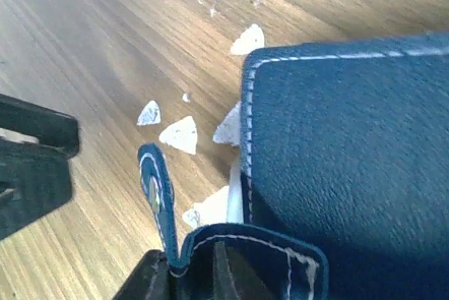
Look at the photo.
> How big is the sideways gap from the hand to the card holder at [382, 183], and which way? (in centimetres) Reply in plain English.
In the left-right direction, the card holder at [382, 183] is displaced from the claw by 3.9 centimetres right.
